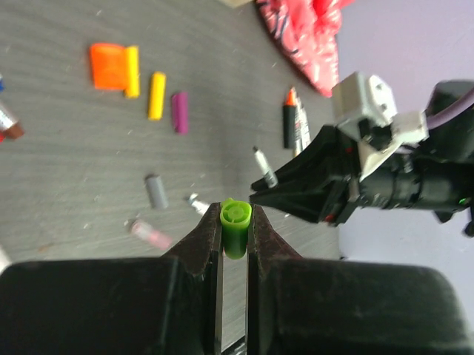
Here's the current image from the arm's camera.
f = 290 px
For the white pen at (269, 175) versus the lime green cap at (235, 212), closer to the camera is the lime green cap.
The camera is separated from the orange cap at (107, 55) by 22 cm.
